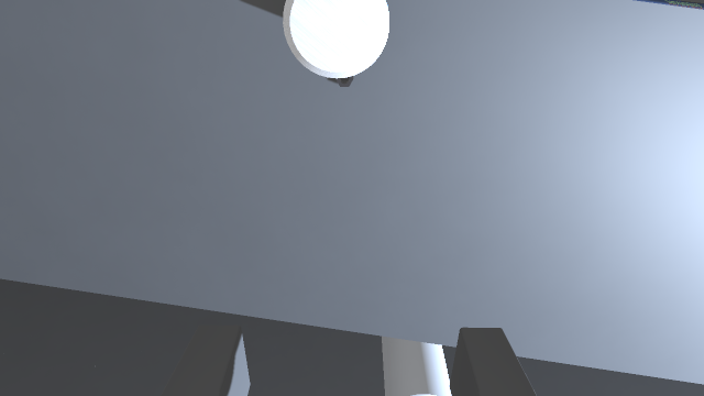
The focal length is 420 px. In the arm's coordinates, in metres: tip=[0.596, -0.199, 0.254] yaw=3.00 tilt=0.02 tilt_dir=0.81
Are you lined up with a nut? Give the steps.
Nut: pixel (344, 83)
Where the gripper would land: (356, 74)
Error right in the image ≈ -0.009 m
Error up in the image ≈ -0.006 m
Image right, in the arm's axes = (cos(yaw), sin(yaw)) = (cos(3.00), sin(3.00)) = (-0.990, 0.141)
Image up, in the arm's axes = (-sin(yaw), cos(yaw)) = (-0.141, -0.990)
Move = error right × image right + error up × image up = -0.009 × (-0.990, 0.141) + (-0.006) × (-0.141, -0.990) = (0.010, 0.005) m
Goal = tip + move = (0.596, -0.199) + (0.010, 0.005) = (0.606, -0.194) m
Distance to move = √(0.010² + 0.005²) = 0.011 m
Lined up (within 0.02 m)? 0.011 < 0.02, so yes
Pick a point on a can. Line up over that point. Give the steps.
Can: pixel (336, 34)
Where the gripper would land: (356, 74)
Error right in the image ≈ -0.010 m
Error up in the image ≈ 0.049 m
Image right, in the arm's axes = (cos(yaw), sin(yaw)) = (cos(3.00), sin(3.00)) = (-0.990, 0.141)
Image up, in the arm's axes = (-sin(yaw), cos(yaw)) = (-0.141, -0.990)
Move = error right × image right + error up × image up = -0.010 × (-0.990, 0.141) + 0.049 × (-0.141, -0.990) = (0.003, -0.050) m
Goal = tip + move = (0.596, -0.199) + (0.003, -0.050) = (0.599, -0.249) m
Distance to move = √(0.003² + (-0.050)²) = 0.050 m
Lined up before moving (within 0.02 m)? 0.050 ≥ 0.02, so no
